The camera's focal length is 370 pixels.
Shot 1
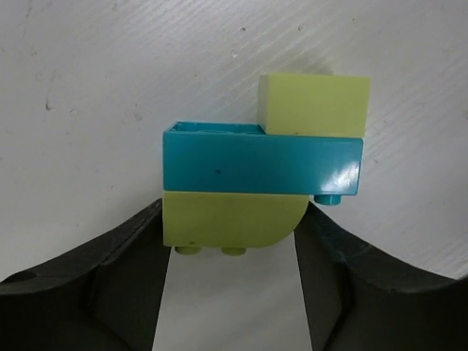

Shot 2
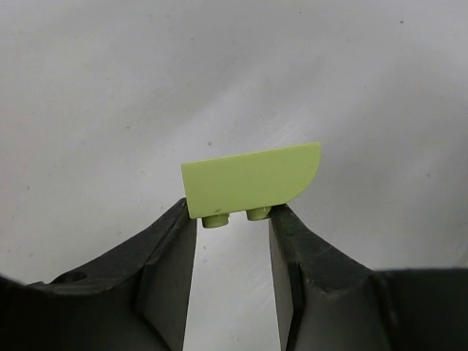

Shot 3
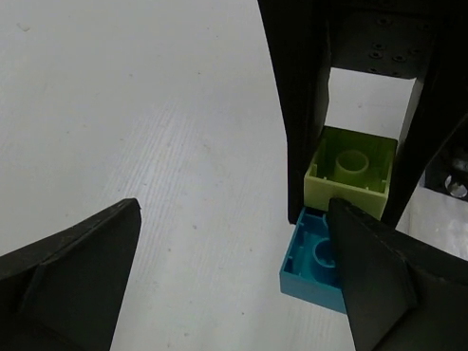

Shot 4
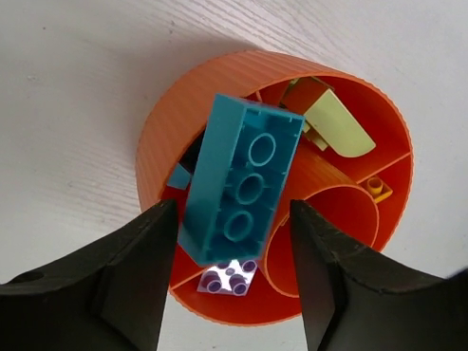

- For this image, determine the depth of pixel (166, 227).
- approx. 5.3 inches
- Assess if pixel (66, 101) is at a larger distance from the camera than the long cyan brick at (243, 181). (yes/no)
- yes
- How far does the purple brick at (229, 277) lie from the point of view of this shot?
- approx. 8.6 inches
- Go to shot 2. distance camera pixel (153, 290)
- approx. 3.4 inches
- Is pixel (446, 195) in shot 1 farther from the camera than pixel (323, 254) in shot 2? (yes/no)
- yes
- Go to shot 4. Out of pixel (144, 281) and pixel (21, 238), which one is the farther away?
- pixel (21, 238)
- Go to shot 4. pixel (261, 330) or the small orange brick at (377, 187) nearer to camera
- the small orange brick at (377, 187)
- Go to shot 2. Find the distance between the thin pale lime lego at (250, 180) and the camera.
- approx. 4.8 inches
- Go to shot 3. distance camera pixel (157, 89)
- approx. 17.9 inches
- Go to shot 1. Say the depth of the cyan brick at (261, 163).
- approx. 4.4 inches
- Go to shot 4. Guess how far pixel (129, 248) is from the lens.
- approx. 3.8 inches
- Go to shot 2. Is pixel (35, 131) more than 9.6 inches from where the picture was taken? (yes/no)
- yes
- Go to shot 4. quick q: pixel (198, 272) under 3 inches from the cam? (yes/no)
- no
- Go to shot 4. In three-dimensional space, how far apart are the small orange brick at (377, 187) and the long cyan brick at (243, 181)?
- approx. 4.7 inches
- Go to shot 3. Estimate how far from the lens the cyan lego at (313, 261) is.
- approx. 5.8 inches
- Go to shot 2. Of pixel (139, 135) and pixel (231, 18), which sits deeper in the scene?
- pixel (231, 18)
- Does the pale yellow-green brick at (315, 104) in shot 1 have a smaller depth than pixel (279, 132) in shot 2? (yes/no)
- yes
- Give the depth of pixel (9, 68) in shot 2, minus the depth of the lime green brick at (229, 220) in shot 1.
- 10.9 inches
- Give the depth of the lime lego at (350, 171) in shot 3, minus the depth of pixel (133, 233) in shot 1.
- 1.6 inches
